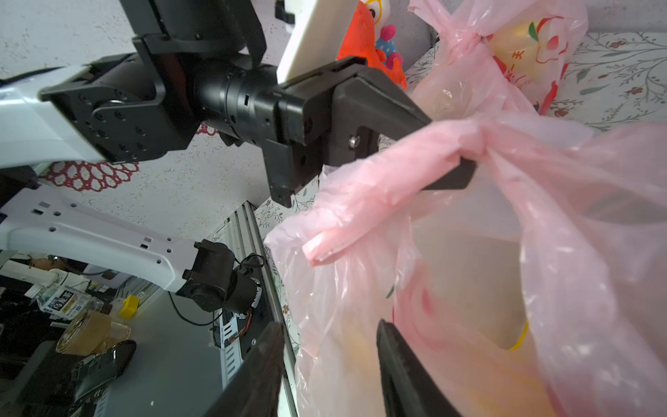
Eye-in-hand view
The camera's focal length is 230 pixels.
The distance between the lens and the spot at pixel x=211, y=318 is 50.7cm.
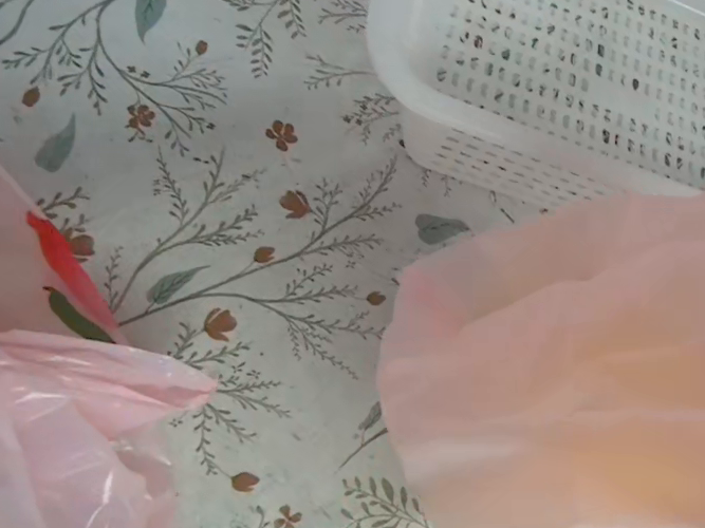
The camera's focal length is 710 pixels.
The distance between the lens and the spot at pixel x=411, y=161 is 42.4cm.
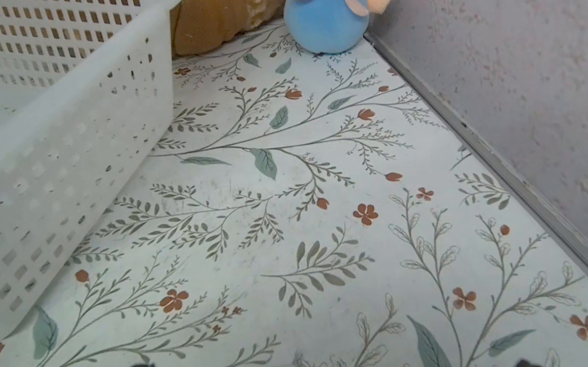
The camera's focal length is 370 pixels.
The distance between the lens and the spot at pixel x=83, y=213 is 24.6cm.
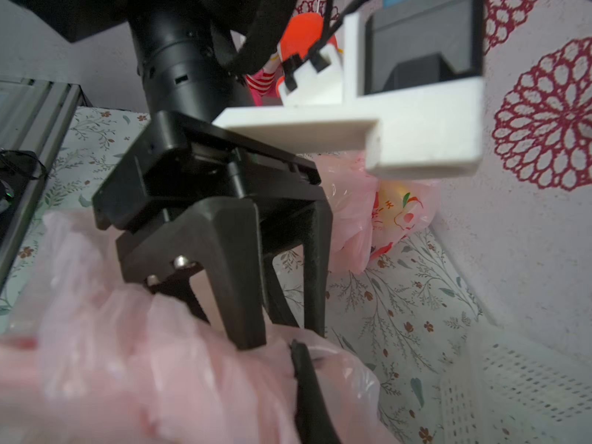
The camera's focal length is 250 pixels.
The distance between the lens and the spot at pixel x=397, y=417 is 32.7cm.
